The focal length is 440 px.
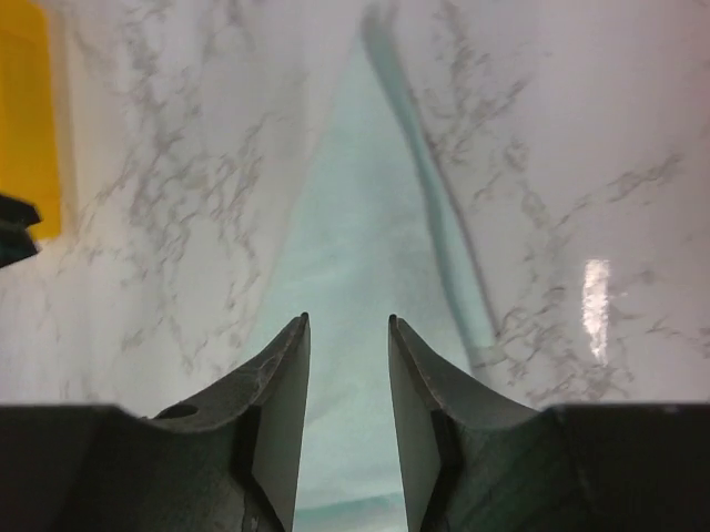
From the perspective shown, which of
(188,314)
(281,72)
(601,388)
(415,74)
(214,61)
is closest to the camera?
(601,388)

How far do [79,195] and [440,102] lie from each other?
35.5 cm

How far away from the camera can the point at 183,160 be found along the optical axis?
0.36 m

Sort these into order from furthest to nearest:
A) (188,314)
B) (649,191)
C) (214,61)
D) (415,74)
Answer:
(188,314) → (214,61) → (415,74) → (649,191)

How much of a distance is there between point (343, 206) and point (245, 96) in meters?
0.12

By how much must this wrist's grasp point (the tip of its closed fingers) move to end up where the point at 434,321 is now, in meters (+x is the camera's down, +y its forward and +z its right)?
(0.016, 0.144, 0.057)

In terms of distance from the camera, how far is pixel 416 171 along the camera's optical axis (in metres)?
0.29

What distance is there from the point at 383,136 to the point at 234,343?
0.20m

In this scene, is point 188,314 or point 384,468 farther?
point 188,314

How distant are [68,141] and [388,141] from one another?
1.074ft

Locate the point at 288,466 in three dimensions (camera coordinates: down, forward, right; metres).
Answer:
(0.048, 0.104, -0.015)

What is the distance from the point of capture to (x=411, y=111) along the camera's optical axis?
283mm

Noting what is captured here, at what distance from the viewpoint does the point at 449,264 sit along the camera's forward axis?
11.20 inches

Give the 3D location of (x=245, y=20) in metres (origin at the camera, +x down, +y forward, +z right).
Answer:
(-0.186, 0.324, -0.081)

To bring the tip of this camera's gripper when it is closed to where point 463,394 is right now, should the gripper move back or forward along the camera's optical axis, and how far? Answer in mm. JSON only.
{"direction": "back", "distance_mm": 66}

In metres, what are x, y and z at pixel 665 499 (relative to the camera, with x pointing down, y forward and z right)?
(0.016, 0.029, 0.021)

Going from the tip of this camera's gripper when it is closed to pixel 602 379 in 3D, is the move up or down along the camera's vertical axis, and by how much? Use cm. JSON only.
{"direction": "down", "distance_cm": 4.6}

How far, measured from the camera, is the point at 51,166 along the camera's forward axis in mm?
418

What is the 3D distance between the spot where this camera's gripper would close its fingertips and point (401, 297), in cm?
15.5

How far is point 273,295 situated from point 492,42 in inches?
9.07

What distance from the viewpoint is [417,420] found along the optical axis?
8.2 centimetres

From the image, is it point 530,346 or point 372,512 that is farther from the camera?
point 372,512

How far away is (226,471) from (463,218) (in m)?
0.25

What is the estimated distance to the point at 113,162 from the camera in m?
0.40

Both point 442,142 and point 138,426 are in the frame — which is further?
point 442,142

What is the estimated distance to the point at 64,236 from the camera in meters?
0.43

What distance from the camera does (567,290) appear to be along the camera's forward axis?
25.9 centimetres
